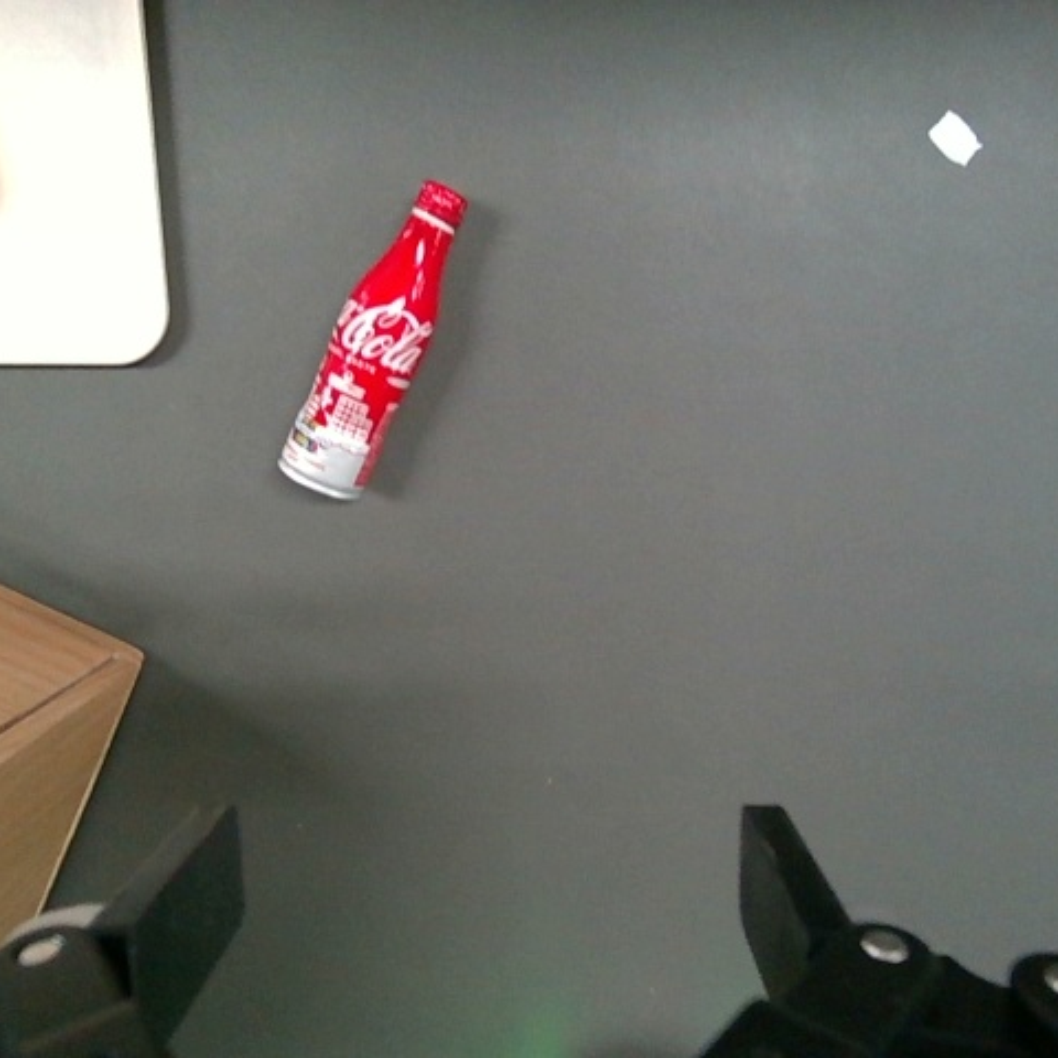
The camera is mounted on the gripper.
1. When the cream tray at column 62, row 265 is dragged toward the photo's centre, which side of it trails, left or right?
left
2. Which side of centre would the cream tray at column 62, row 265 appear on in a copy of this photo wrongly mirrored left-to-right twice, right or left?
left
